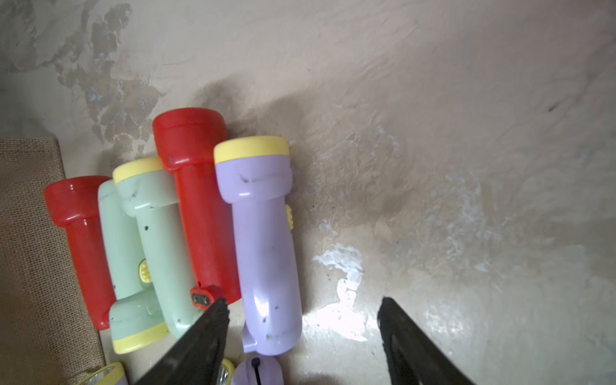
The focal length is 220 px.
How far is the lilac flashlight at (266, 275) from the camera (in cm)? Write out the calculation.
Real size ≈ 11.8 cm
Edges: (249, 137), (277, 355)
Size in the image = sqrt((277 - 249)^2 + (355 - 137)^2) = 220 px
Depth = focal length * real size / size in the image = 220 * 11.8 / 220 = 11.8 cm
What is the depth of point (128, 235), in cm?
16.6
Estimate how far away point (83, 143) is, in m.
0.230
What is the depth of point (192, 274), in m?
0.151
